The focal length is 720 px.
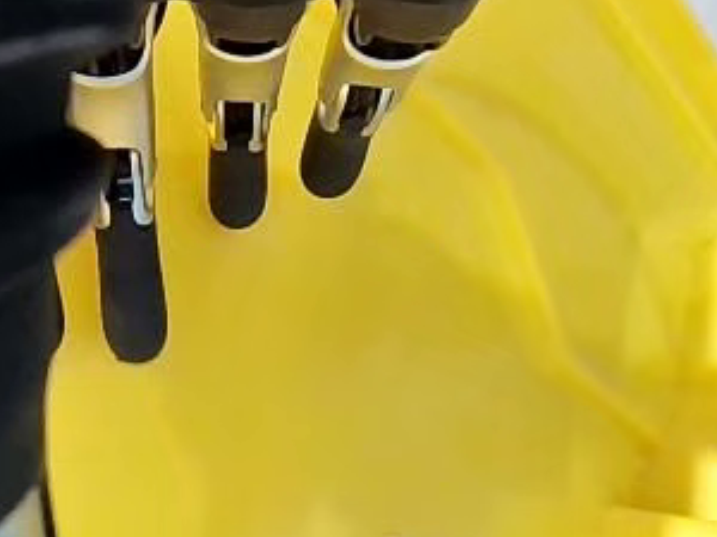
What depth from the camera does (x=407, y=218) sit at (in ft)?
0.686

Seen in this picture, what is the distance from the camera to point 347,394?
0.639 feet

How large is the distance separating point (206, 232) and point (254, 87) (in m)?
0.052

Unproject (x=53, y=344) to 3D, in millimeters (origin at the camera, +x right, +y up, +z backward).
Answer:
(-31, -8, -70)

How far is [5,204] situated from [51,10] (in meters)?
0.016

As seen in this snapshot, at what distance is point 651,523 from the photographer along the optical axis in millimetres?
246

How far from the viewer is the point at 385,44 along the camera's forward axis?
11.5cm

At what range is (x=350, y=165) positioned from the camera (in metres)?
0.156

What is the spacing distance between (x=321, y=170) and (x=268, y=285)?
1.42 inches

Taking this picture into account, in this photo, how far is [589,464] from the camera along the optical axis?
0.839 feet

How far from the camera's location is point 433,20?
103mm

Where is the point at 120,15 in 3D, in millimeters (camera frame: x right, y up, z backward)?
(-20, 21, -58)

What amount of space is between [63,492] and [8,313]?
9.8cm

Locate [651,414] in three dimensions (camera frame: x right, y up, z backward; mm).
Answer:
(94, -49, -272)

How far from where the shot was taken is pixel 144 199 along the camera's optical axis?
0.129 metres

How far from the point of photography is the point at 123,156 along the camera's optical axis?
120 millimetres

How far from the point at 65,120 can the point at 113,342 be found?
0.291ft
